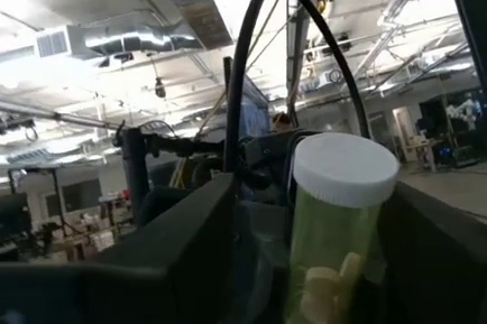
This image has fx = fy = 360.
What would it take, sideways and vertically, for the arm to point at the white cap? 0.8 centimeters to the right / 1.5 centimeters up
